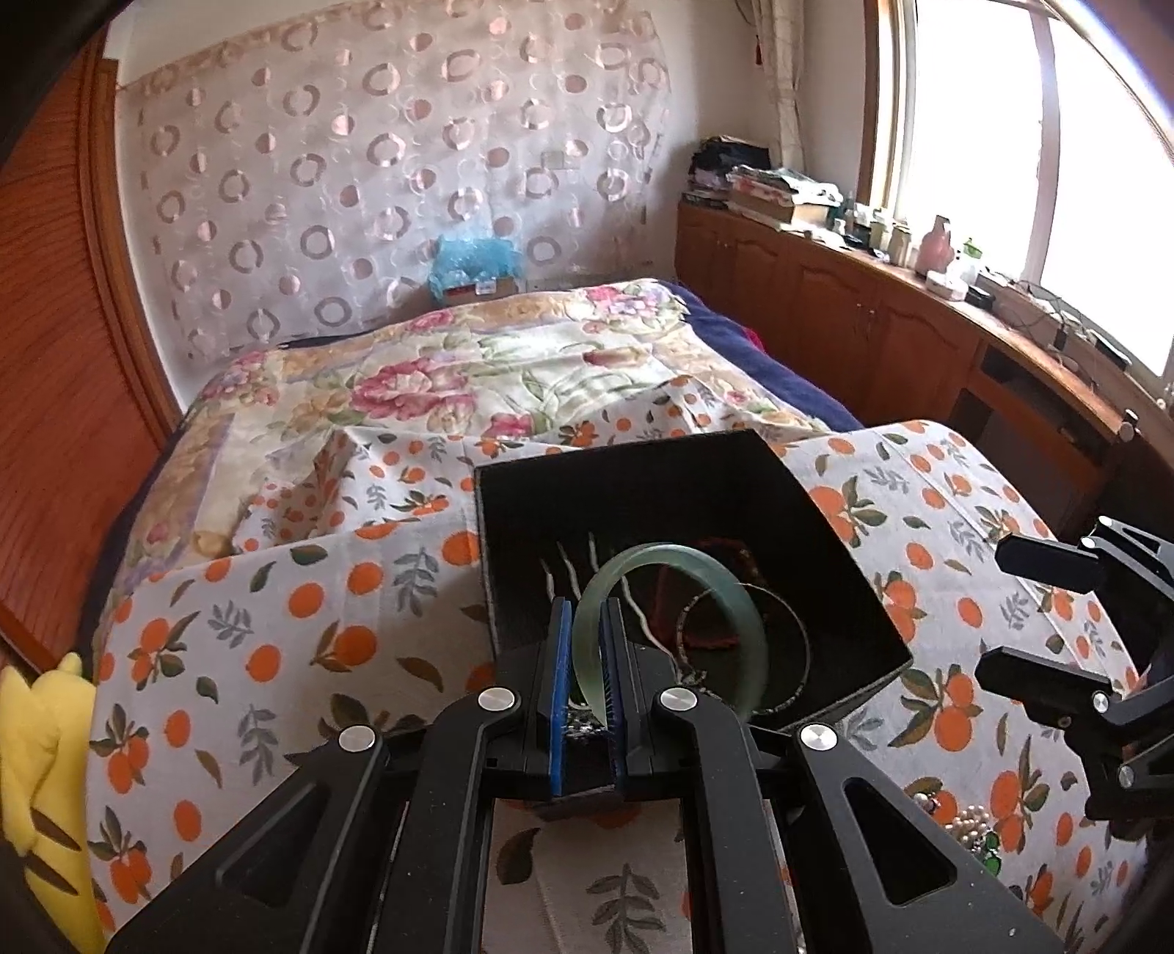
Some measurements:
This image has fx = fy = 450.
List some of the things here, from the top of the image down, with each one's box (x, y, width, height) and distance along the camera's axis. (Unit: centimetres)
blue plastic bag: [429, 236, 93, 66]; 164.0 cm
wooden cabinet: [780, 248, 96, 171]; 131.4 cm
wooden cabinet: [857, 285, 122, 141]; 99.2 cm
black open box: [475, 431, 437, 299]; 20.6 cm

